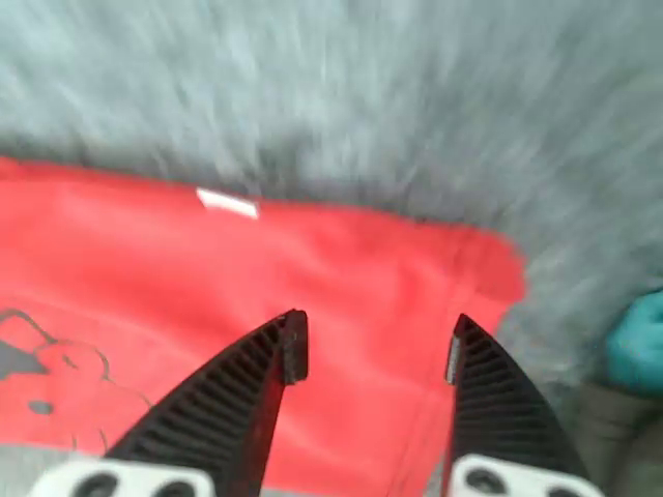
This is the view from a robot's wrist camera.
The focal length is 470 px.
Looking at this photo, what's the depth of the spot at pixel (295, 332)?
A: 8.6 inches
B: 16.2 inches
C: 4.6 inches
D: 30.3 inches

C

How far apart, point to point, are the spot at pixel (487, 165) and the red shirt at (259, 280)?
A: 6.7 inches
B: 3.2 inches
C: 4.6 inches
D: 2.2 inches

B

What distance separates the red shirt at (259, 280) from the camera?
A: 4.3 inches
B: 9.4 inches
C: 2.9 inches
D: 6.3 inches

D

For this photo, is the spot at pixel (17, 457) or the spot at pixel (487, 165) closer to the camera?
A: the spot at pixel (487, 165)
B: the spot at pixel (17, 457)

A

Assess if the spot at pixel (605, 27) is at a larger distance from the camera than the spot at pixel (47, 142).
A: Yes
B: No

B

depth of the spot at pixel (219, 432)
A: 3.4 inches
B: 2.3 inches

A

